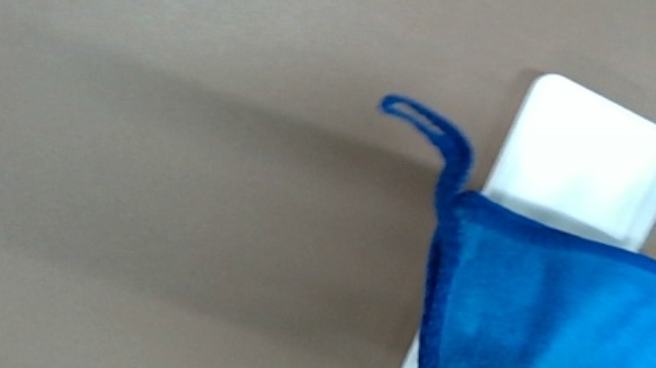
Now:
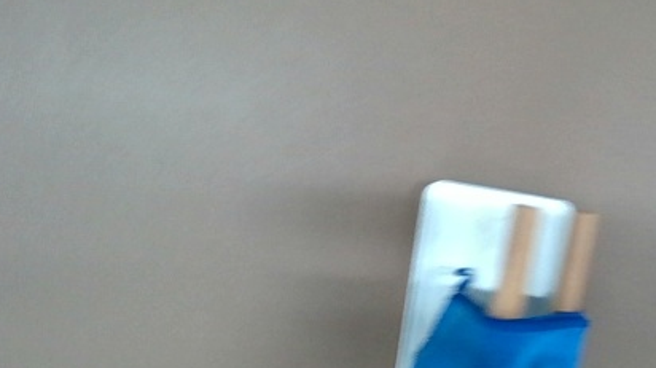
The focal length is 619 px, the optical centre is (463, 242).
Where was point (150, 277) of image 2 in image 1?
[164, 101]
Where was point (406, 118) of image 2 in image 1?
out of view
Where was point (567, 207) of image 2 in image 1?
out of view
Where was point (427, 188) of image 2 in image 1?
[535, 80]
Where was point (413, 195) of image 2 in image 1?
[515, 83]
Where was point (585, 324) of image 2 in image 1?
out of view
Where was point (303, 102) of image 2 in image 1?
out of view
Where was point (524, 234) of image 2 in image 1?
out of view
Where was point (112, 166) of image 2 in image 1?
out of view
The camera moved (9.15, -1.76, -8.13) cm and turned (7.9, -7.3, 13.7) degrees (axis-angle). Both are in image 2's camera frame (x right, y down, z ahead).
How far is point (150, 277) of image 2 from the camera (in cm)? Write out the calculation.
In image 1: (164, 101)
Lens distortion: small
Corrected for the turn = (164, 101) rotated by (-7.9, 7.3, -13.7) degrees = (246, 253)
Shift in x = 246 − 150 = 96 px
Pixels from centre = 246 − 463 = -217 px
Depth = (focal length × move right − pixels from centre × move ahead) ÷ shift = (619 × 9.15 − (-217) × (-8.13)) ÷ 96 = (5663.85 − 1764.21) ÷ 96 = 3899.64 ÷ 96 = 40.6 cm
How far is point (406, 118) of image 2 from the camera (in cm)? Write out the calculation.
In image 1: out of view, so can't triangulate
Depth by eye ≈ 42.4 cm
